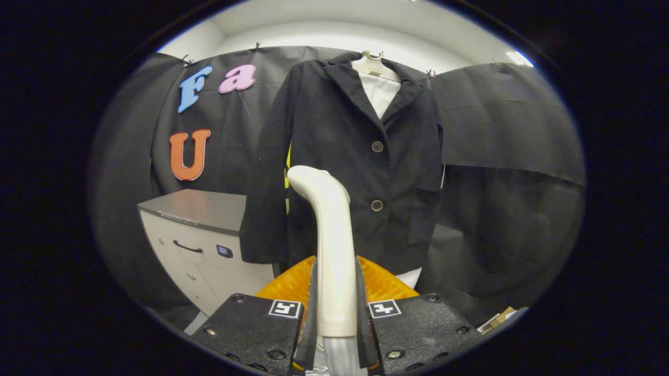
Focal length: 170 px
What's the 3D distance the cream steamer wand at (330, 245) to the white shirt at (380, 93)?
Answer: Approximately 0.397 m
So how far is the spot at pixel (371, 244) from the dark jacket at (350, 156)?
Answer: Approximately 0.199 m
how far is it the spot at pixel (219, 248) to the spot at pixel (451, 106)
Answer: Approximately 1.222 m
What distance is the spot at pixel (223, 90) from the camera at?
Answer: Approximately 0.578 m
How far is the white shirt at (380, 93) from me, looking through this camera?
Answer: Approximately 0.334 m
